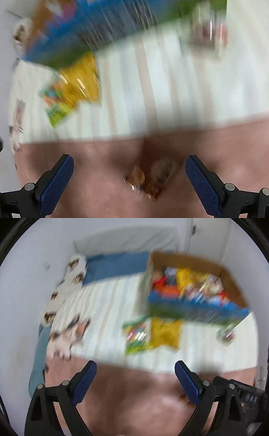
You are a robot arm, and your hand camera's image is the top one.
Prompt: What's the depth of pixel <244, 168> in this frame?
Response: About 6.5 inches

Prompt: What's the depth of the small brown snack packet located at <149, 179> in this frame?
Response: About 9.0 inches

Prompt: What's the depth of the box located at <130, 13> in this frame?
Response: About 6.7 inches

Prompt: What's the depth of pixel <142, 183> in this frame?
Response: About 9.2 inches

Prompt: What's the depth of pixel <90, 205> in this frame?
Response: About 10.8 inches

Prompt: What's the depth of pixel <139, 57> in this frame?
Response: About 9.7 inches

